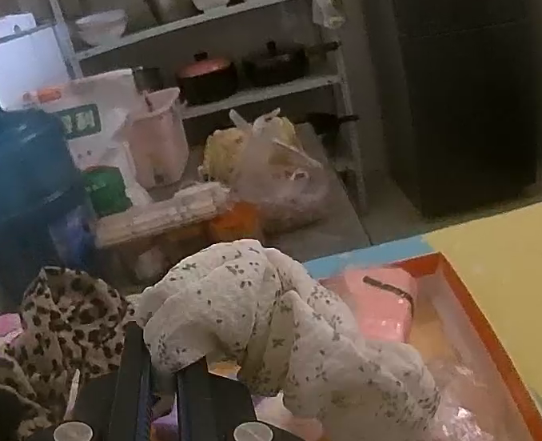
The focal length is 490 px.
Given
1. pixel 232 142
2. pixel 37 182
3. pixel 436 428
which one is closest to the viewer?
pixel 436 428

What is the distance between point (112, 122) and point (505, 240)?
1.072 metres

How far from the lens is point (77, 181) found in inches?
37.47

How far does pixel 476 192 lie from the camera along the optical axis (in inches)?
73.64

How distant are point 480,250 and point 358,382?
0.896 ft

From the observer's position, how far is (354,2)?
192.3 cm

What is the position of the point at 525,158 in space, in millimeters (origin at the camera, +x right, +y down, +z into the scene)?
(1055, -236, 1818)

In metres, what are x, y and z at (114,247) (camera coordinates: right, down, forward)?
(-0.309, 0.055, 0.946)

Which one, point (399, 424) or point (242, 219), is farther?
point (242, 219)

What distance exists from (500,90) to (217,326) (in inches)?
73.69

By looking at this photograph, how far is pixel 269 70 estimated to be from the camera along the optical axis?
183.3 centimetres

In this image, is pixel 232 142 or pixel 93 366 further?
pixel 232 142

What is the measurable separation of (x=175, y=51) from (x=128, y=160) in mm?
912

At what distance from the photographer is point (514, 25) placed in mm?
1562

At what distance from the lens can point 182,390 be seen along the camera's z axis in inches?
3.81

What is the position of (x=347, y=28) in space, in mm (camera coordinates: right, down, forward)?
(350, -801, 1975)

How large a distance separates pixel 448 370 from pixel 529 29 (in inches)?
70.98

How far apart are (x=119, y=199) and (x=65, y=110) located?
26.9 cm

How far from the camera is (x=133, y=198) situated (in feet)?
4.138

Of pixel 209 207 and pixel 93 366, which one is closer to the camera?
pixel 93 366

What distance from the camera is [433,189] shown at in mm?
1850

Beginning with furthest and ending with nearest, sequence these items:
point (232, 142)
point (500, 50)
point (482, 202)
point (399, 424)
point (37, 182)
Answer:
1. point (482, 202)
2. point (500, 50)
3. point (232, 142)
4. point (37, 182)
5. point (399, 424)

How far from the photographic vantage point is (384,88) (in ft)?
6.373
